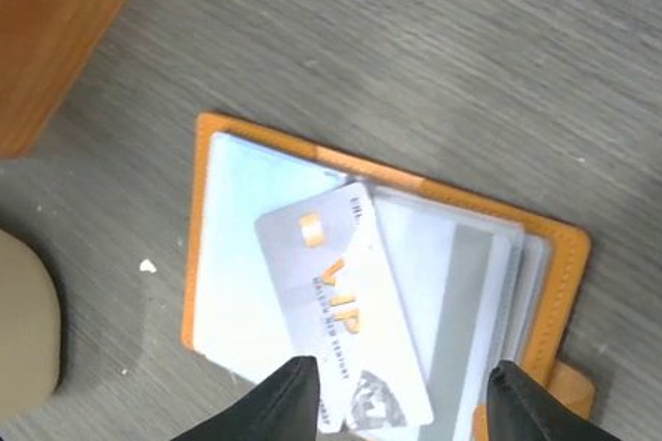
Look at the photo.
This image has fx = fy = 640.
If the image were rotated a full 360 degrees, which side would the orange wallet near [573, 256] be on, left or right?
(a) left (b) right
b

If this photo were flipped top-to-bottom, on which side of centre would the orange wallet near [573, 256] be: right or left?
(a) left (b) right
b

